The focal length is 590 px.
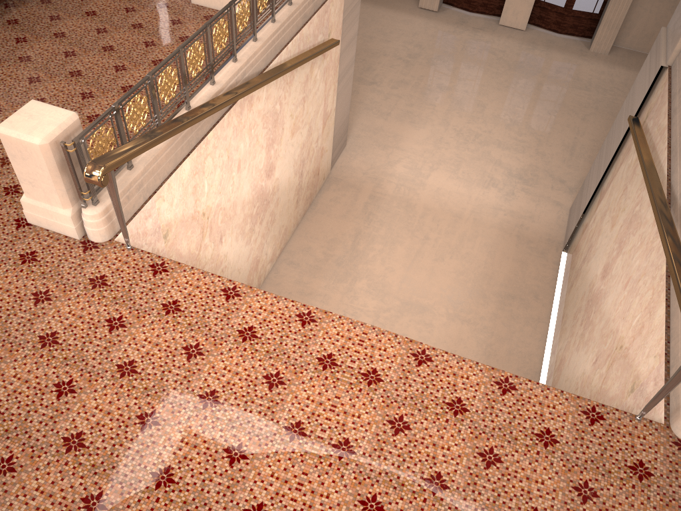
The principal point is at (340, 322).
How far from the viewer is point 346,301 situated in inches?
317

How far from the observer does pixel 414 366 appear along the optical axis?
12.6 ft

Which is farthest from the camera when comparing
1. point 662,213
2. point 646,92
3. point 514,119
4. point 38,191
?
point 514,119

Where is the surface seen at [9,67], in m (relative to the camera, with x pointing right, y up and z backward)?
(-3.16, 2.43, -5.59)

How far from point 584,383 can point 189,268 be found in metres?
3.94

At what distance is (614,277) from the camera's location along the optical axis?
597 cm

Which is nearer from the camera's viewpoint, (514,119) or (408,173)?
(408,173)

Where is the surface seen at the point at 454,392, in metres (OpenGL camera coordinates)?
(0.73, -0.44, -3.74)

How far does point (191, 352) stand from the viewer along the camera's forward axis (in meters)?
3.77

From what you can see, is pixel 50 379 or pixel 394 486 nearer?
pixel 394 486

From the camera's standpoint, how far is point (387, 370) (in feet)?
12.5

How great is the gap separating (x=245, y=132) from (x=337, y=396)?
3436 millimetres

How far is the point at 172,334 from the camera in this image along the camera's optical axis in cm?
384

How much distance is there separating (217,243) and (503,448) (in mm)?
3837

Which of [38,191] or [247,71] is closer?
[38,191]

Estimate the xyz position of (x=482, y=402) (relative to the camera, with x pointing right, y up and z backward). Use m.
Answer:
(0.90, -0.51, -3.71)

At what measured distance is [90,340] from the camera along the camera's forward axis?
12.4 ft

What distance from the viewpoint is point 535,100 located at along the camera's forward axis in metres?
11.6

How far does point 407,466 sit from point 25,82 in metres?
4.97

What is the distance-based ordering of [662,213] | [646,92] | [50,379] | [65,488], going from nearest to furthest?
[65,488] < [50,379] < [662,213] < [646,92]

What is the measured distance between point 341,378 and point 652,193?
315 centimetres

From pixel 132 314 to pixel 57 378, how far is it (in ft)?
2.04

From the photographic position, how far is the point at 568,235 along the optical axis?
8.94 metres
